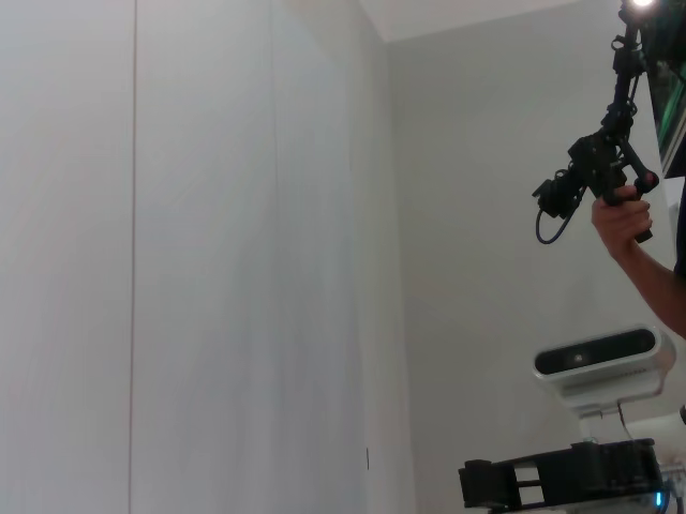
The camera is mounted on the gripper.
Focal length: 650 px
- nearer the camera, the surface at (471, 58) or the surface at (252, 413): The surface at (252, 413)
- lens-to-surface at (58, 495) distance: 0.6 metres
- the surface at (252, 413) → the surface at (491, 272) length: 1.0 metres
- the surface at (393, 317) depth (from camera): 1.6 metres
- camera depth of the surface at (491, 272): 1.7 metres
